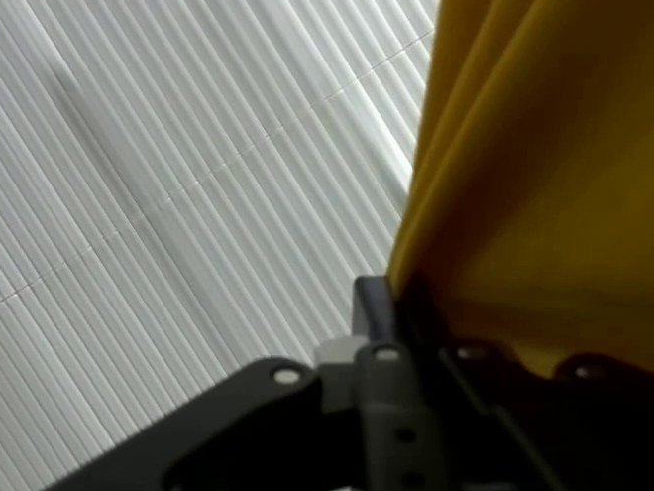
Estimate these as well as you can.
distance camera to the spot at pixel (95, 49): 0.846 metres
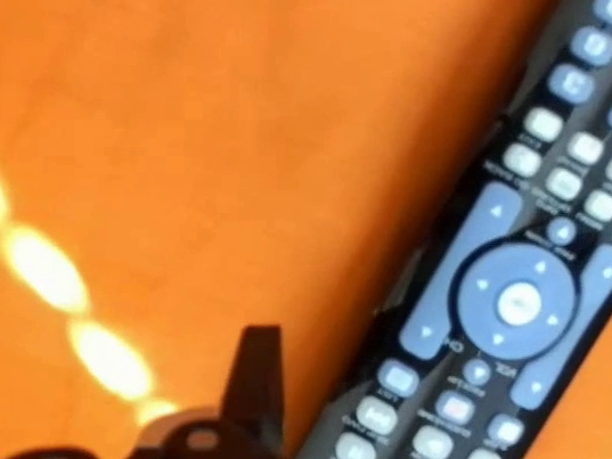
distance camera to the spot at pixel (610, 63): 0.168 metres
